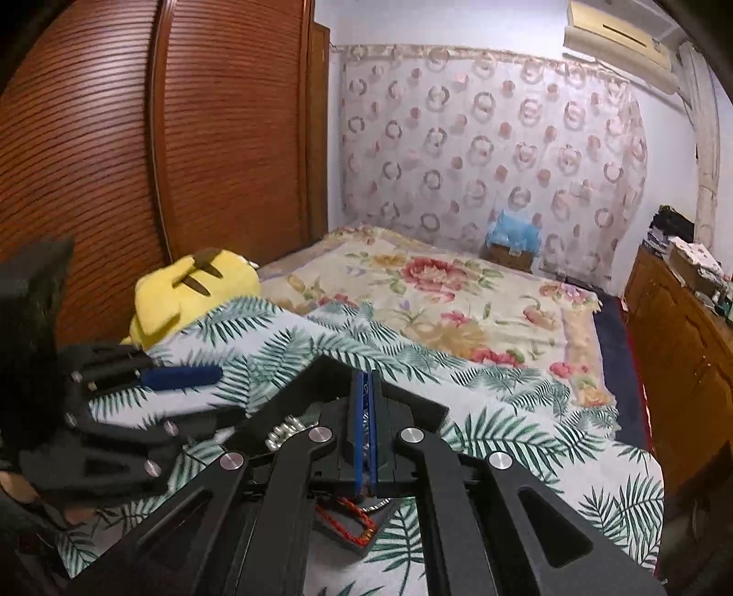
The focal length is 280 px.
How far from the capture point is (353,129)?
189.0 centimetres

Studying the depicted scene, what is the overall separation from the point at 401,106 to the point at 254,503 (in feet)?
7.261

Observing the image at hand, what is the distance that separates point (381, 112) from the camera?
1728mm

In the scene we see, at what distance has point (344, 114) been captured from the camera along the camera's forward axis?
6.053ft

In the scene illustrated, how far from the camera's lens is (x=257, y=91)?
31.17 inches

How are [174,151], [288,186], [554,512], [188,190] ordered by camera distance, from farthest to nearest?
[288,186] > [188,190] > [174,151] > [554,512]

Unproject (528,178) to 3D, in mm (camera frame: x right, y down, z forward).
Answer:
(1101, -881, 1522)

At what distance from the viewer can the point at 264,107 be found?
2.813ft

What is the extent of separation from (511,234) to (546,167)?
1.812 ft

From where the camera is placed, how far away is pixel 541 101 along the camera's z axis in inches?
46.54

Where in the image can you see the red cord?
(341, 509)

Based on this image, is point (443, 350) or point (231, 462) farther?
point (443, 350)

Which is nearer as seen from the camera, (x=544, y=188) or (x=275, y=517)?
(x=275, y=517)

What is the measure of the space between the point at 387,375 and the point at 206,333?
267 millimetres

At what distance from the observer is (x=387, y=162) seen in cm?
192.1

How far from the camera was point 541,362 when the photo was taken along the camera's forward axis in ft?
2.302

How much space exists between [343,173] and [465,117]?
3.529 feet

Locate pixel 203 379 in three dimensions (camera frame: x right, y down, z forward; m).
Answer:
(-0.111, 0.048, 0.167)
